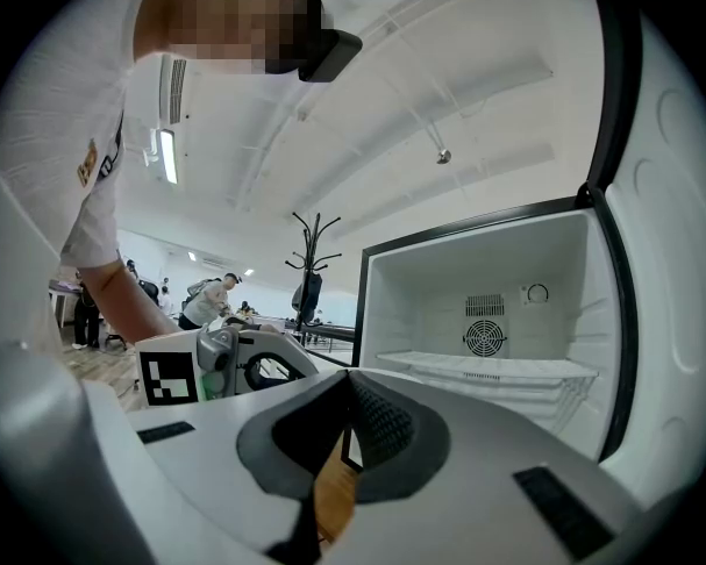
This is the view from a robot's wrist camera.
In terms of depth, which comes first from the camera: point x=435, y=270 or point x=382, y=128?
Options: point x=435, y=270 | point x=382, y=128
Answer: point x=435, y=270
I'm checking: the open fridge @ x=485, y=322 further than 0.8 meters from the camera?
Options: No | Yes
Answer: No
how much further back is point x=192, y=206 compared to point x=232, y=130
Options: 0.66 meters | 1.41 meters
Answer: 1.41 meters
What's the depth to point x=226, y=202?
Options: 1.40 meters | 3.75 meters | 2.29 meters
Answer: 3.75 meters
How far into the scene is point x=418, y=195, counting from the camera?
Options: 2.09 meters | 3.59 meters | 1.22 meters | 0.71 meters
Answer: 3.59 meters
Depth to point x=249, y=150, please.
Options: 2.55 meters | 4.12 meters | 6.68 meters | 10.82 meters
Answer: 2.55 meters
